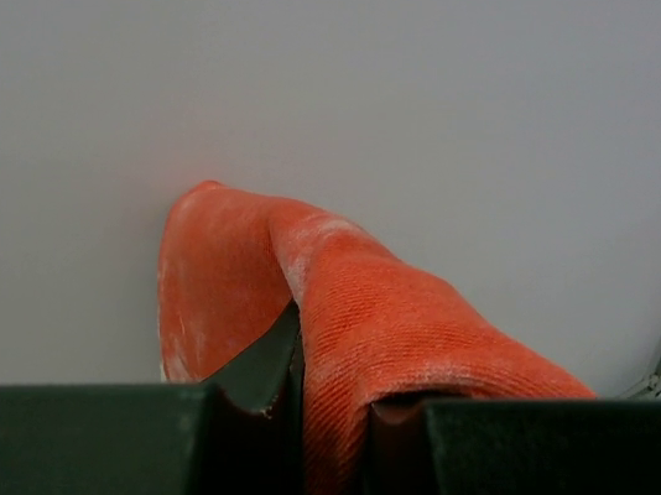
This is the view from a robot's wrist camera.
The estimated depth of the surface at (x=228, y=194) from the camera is 0.219 meters.
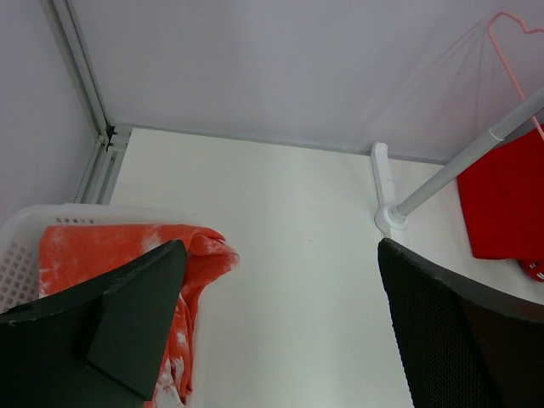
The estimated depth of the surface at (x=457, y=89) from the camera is 0.613 meters.
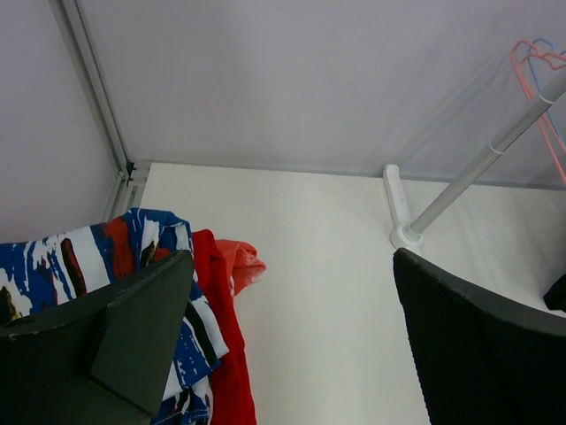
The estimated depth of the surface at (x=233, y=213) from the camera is 0.665 meters.
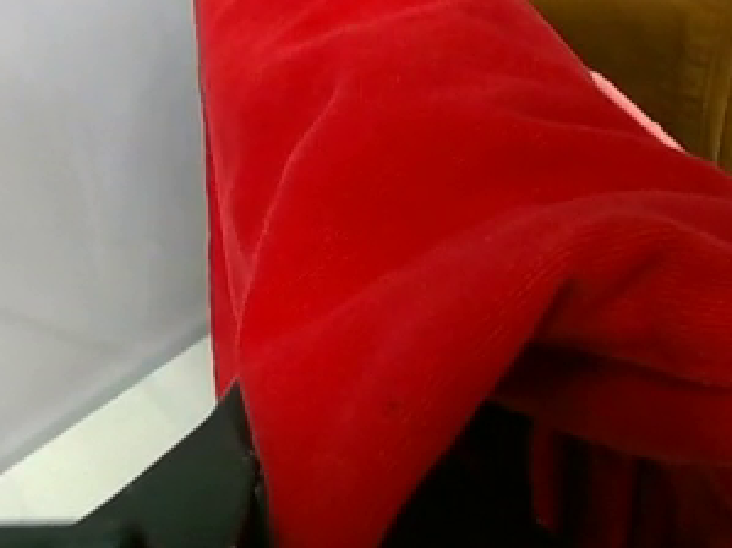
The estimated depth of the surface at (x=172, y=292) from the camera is 0.680 meters.
